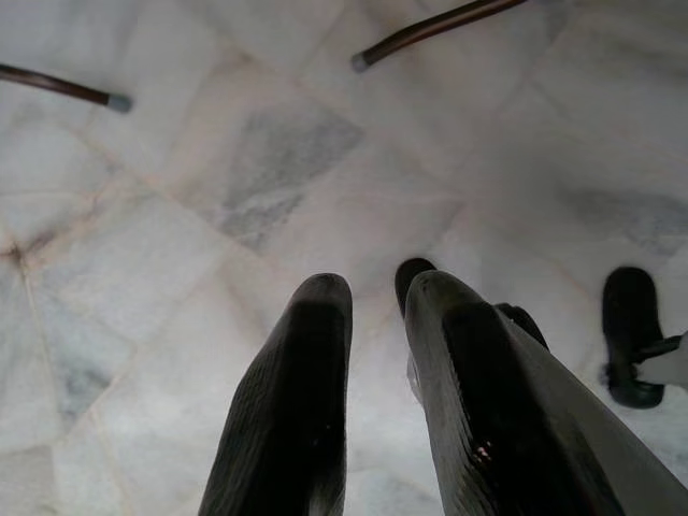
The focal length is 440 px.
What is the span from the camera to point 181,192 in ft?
2.292

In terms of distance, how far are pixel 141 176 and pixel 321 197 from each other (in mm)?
300

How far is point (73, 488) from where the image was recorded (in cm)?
71.7

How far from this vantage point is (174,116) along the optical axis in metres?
0.706

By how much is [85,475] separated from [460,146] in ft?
2.633

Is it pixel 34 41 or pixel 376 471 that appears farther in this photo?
pixel 34 41

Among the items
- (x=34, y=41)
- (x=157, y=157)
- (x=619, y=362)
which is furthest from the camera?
(x=34, y=41)

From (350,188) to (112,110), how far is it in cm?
42.9

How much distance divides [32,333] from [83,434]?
0.188 m

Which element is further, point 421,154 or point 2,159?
point 2,159

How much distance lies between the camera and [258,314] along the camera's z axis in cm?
68.6

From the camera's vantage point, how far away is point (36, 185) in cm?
73.4

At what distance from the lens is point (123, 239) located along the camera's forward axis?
0.708 metres

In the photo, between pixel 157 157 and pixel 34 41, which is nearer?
pixel 157 157

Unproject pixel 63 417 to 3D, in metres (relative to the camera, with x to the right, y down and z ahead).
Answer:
(-0.471, 0.265, 0.718)

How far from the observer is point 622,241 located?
2.102ft

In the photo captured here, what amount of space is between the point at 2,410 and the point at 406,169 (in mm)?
777

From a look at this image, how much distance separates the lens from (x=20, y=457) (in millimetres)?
726

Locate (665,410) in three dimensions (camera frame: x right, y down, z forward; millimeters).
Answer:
(457, 220, 625)

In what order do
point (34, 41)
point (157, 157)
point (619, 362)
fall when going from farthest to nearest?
point (34, 41)
point (157, 157)
point (619, 362)

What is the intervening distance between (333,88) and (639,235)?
50.8cm

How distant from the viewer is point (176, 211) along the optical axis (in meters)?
0.699

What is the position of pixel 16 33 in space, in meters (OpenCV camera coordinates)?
(-0.616, -0.416, 0.809)
